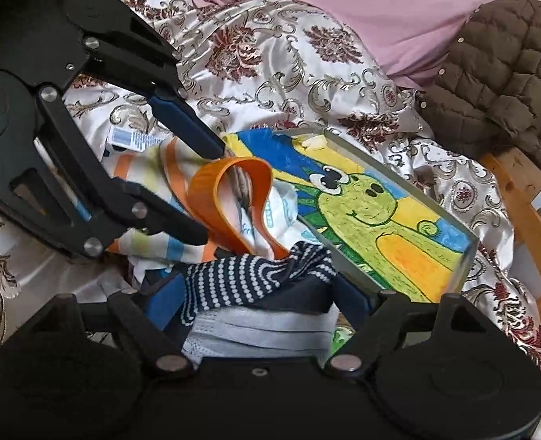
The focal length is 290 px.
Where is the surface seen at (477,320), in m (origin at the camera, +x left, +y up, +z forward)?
(-0.063, -0.030, 0.070)

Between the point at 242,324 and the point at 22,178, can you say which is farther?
the point at 242,324

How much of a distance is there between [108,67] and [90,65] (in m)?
0.011

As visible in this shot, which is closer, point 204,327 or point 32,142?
point 32,142

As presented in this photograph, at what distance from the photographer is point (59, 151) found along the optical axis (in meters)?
0.088

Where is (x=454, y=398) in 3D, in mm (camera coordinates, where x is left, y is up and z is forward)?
(-36, -35, 41)

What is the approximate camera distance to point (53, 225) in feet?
0.278

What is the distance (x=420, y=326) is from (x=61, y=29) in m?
0.186

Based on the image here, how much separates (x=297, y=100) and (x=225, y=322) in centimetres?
59.0

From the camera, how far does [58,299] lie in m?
0.077

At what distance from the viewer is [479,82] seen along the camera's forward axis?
621 millimetres

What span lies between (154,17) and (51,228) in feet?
2.711

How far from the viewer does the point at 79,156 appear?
0.301 feet

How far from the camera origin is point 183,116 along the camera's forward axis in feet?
0.540

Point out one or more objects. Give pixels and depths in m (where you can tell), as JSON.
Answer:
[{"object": "face mask", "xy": [263, 332]}, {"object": "dotted sock", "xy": [247, 281], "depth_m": 0.135}]

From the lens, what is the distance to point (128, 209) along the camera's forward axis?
0.361 ft

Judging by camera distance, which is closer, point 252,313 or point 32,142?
point 32,142

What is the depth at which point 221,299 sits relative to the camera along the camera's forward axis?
0.132 metres
